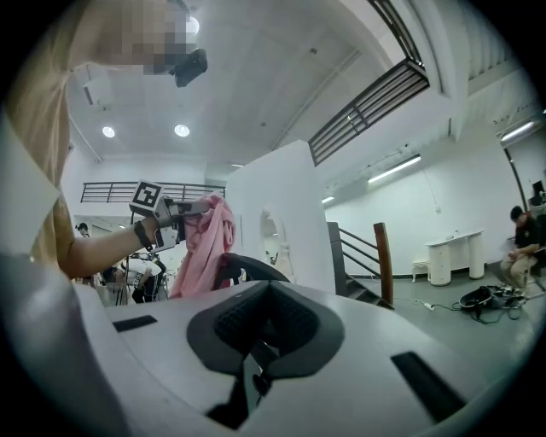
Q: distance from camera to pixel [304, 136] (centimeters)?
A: 580.9 centimeters
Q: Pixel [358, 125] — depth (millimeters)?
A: 1954 millimeters
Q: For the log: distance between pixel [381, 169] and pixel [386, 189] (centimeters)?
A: 49.6 centimeters
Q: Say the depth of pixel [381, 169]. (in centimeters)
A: 252.2 centimeters
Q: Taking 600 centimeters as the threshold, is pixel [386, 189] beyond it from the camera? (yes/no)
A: no
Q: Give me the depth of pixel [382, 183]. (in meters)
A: 2.605 meters
